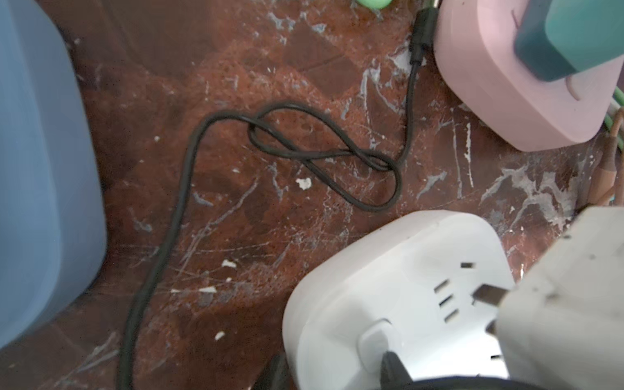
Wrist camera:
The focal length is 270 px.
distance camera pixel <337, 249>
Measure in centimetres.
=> 12.1 cm
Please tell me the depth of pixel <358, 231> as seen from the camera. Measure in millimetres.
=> 124 mm
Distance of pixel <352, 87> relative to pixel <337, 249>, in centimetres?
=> 6.7 cm
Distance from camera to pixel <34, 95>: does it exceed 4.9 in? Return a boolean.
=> False
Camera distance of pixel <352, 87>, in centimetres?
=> 12.4 cm
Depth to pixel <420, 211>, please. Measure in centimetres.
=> 12.7 cm
